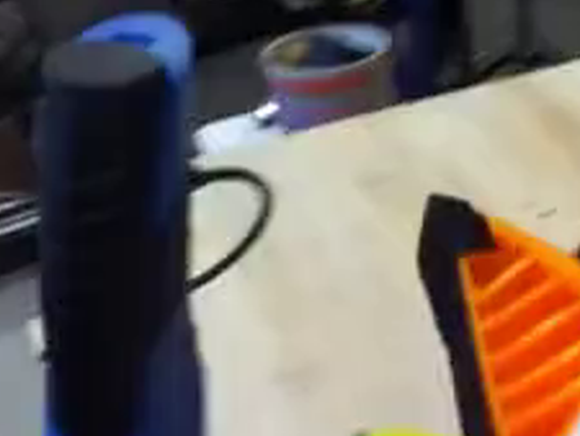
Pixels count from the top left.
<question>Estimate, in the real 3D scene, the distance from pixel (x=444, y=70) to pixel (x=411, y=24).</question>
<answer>27.2 centimetres</answer>
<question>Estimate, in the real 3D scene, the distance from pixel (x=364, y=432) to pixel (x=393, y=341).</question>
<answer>12.1 centimetres</answer>
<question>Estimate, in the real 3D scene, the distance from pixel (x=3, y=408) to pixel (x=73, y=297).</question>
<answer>53.4 centimetres</answer>
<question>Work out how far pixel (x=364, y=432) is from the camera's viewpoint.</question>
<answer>59.7 centimetres</answer>
